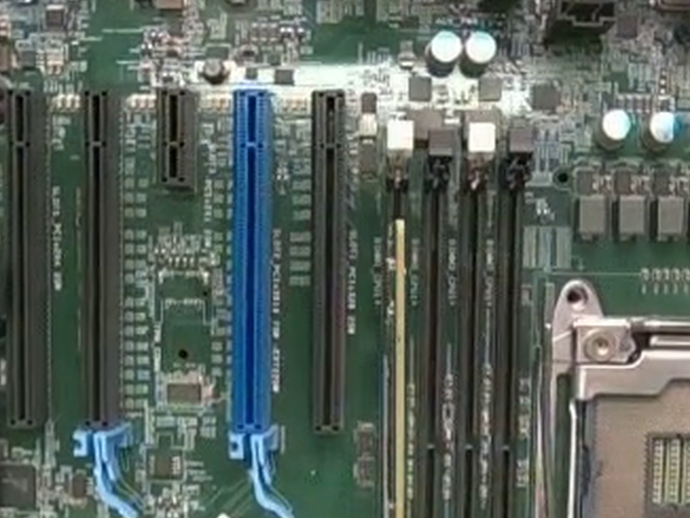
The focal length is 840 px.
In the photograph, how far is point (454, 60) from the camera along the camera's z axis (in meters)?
0.226

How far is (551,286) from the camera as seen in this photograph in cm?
22.6

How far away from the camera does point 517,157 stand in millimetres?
213

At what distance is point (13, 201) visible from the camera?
0.224m

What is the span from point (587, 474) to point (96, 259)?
0.146m

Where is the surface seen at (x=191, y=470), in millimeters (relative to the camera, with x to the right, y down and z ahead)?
(-43, 59, 228)

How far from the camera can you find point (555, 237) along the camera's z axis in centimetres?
22.8

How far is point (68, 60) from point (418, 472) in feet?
0.486

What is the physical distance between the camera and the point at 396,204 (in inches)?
8.90

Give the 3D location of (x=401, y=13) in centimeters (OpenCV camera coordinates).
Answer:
(1.5, -6.6, 23.3)

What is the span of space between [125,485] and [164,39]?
12.4 centimetres

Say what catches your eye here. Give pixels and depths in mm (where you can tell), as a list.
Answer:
- empty processor socket (674, 461): 223 mm
- ram (403, 398)

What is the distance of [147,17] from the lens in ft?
0.771

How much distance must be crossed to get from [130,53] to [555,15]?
0.114 m

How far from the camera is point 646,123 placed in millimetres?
224
